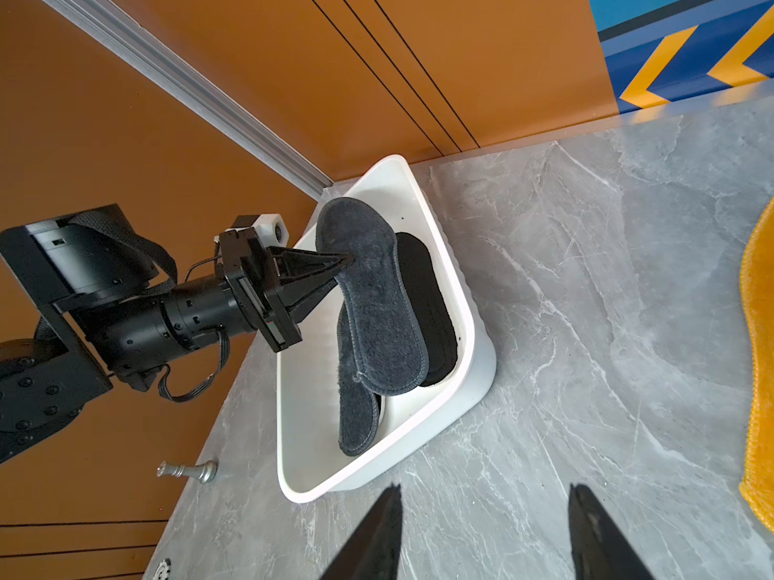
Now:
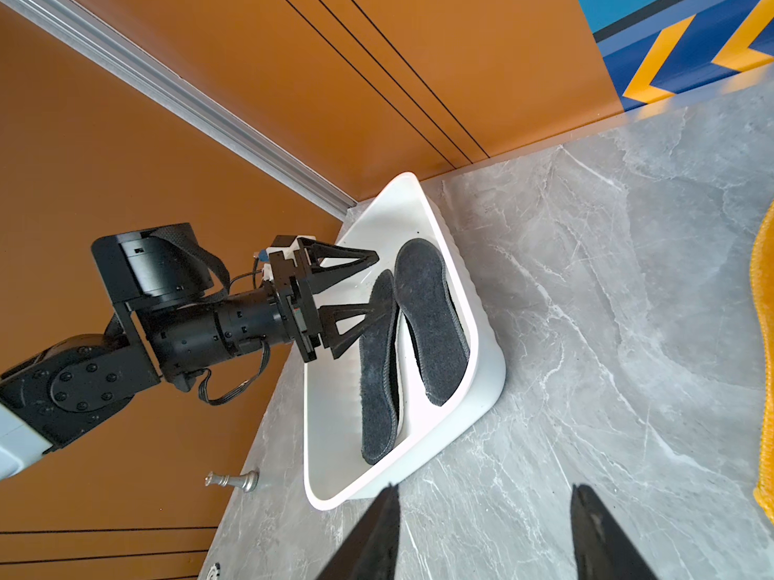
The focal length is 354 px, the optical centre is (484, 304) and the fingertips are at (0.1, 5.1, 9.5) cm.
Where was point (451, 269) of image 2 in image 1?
[441, 258]
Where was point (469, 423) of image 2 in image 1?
[457, 415]
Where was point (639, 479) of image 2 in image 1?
[629, 472]
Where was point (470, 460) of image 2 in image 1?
[457, 452]
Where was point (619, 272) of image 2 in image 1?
[613, 271]
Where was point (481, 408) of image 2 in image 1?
[471, 401]
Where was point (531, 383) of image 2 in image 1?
[522, 377]
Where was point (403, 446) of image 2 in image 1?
[389, 438]
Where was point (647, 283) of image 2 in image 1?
[640, 284]
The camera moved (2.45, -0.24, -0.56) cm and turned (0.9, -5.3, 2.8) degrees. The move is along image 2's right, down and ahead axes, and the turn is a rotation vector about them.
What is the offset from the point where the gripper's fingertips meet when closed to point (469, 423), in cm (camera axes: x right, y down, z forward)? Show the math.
Match in image 1: (457, 415)
Lens distortion: small
Corrected for the turn = (457, 415) rotated by (-0.9, 5.3, -2.8) degrees = (495, 421)
Shift in x = 495 - 469 = 26 px
Pixels from centre = 495 - 484 = 11 px
Depth = (focal length × move right - pixels from centre × move ahead) / shift = (354 × 2.45 - 11 × (-0.56)) / 26 = (867.3 - (-6.16)) / 26 = 873.46 / 26 = 33.6 cm
Right of the camera ≈ -1.5 cm
Down from the camera ≈ 10.6 cm
From the fingertips = (right, down, depth) - fingertips = (-1.5, 10.6, 33.6) - (0.1, 5.1, 9.5) = (-1.6, 5.5, 24.1) cm
Between the fingers? no
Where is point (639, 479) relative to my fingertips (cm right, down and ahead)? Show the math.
Match in image 1: (629, 472)
Lens distortion: small
Corrected for the turn = (629, 472) rotated by (-0.9, 5.3, -2.8) degrees = (679, 478)
Shift in x = 679 - 639 = 40 px
Pixels from centre = 679 - 484 = 195 px
Depth = (focal length × move right - pixels from centre × move ahead) / shift = (354 × 2.45 - 195 × (-0.56)) / 40 = (867.3 - (-109.2)) / 40 = 976.5 / 40 = 24.4 cm
Right of the camera ≈ 10.7 cm
Down from the camera ≈ 11.3 cm
From the fingertips = (right, down, depth) - fingertips = (10.7, 11.3, 24.4) - (0.1, 5.1, 9.5) = (10.6, 6.2, 14.9) cm
Between the fingers? no
